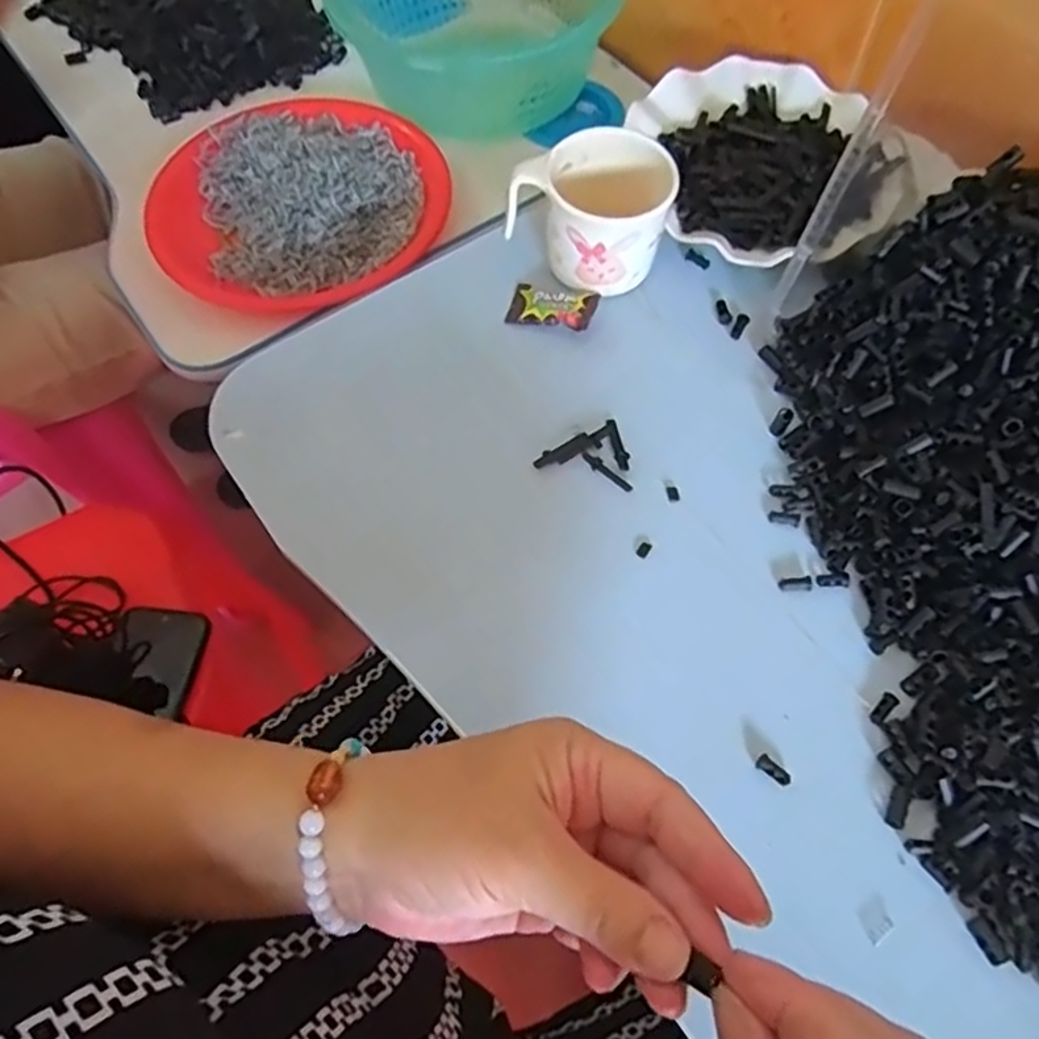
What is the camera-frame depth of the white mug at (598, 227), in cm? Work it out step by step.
Edges: (508, 193), (678, 193)
Real size parallel to the image plane: about 10.2 cm
Apparent size = 678 - 508 = 170 px
Focal length: about 790 px
Distance from the camera = focal length * real size / apparent size = 790 * 10.2 / 170 = 47.4 cm
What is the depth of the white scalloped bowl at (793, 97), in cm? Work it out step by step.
Edges: (624, 116), (885, 114)
Real size parallel to the image plane: about 17.6 cm
Apparent size = sqrt((885 - 624)^2 + (116 - 114)^2) = 261 px
Distance from the camera = focal length * real size / apparent size = 790 * 17.6 / 261 = 53.3 cm
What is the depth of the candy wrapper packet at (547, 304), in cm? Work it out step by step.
Edges: (510, 302), (593, 314)
Real size parallel to the image plane: about 5.2 cm
Apparent size = sqrt((593 - 510)^2 + (314 - 302)^2) = 84 px
Distance from the camera = focal length * real size / apparent size = 790 * 5.2 / 84 = 48.9 cm
